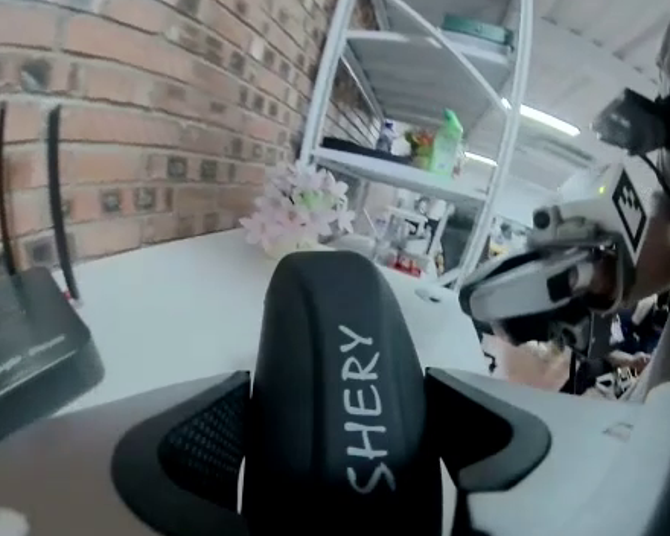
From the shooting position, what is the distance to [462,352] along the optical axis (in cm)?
30.7

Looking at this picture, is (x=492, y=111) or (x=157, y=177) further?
(x=492, y=111)

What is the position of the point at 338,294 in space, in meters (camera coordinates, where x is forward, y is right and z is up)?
(0.099, 0.002, -0.012)

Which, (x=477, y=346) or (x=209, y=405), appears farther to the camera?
(x=477, y=346)

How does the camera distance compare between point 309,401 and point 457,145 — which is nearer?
point 309,401

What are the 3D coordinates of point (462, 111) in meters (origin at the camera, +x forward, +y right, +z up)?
(0.833, 0.575, 0.702)

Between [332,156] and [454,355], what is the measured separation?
24.09 inches

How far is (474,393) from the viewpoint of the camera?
0.076 meters

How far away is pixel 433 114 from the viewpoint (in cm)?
99.2

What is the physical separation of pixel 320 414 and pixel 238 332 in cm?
20.1

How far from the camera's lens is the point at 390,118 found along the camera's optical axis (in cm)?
123.8

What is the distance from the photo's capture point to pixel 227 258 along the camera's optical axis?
1.336 ft

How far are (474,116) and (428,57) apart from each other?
0.429 m

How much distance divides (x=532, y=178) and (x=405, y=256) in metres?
4.495

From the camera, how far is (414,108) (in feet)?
3.278

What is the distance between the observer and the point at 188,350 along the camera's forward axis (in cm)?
19.9

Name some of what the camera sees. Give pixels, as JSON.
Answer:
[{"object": "black glasses case", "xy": [341, 433]}]

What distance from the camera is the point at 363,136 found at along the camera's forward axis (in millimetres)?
1181
